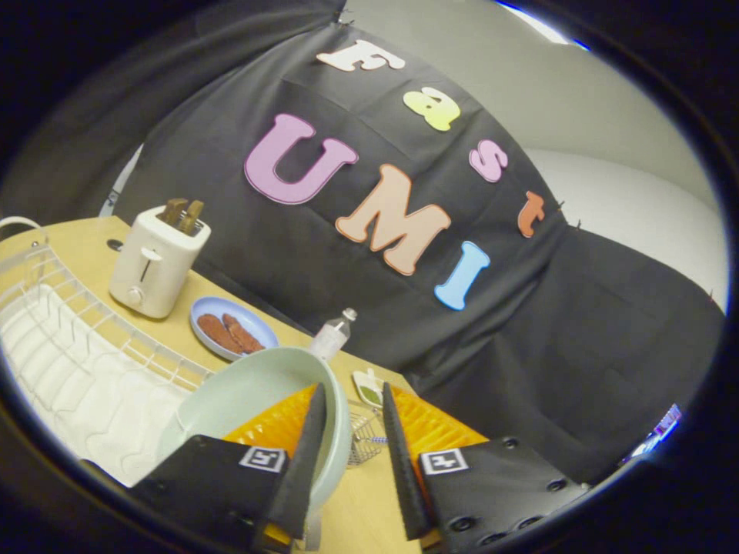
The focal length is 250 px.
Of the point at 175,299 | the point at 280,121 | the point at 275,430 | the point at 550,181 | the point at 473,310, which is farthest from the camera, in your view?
the point at 550,181

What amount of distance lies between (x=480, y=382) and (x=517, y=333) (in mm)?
359

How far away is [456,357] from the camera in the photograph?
109.5 centimetres

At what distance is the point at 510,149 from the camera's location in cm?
109.2

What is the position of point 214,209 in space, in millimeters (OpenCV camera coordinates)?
(-492, -253, 670)

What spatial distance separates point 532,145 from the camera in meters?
2.37

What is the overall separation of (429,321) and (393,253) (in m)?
0.36

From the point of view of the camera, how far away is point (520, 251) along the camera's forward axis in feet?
3.92

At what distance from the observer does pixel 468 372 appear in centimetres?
113.7

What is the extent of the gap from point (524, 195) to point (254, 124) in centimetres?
137.0

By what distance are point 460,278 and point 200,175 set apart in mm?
1095

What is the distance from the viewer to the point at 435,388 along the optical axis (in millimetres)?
1112

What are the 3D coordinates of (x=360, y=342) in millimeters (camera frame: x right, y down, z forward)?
(-33, 281, 911)

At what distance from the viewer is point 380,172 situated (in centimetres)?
83.1

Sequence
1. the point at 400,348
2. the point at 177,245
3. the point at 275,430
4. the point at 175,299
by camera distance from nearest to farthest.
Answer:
the point at 275,430, the point at 177,245, the point at 175,299, the point at 400,348

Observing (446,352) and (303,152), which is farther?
(446,352)

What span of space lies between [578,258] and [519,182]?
676 millimetres

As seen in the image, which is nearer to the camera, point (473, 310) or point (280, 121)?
point (280, 121)

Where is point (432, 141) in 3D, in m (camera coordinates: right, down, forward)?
(0.265, -0.658, 0.894)

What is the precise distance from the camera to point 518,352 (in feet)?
3.53

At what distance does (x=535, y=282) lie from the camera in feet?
4.17

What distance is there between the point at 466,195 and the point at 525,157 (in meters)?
0.69
